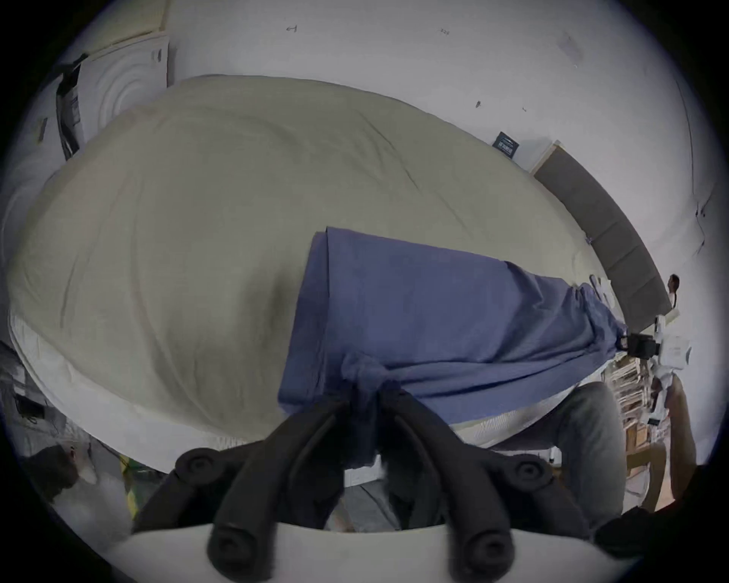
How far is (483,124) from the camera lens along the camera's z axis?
32.65 inches

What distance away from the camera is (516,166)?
2.718 feet

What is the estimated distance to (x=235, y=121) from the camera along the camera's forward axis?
221 millimetres

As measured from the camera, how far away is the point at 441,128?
59.4cm

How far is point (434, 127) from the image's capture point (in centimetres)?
55.7

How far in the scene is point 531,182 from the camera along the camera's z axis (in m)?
0.74

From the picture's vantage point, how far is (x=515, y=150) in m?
0.93

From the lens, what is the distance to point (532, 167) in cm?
97.8

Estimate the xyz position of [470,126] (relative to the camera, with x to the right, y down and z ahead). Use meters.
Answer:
(0.570, -0.903, 0.848)

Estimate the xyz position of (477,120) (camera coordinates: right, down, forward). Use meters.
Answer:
(0.606, -0.930, 0.817)

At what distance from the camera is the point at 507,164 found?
698 millimetres
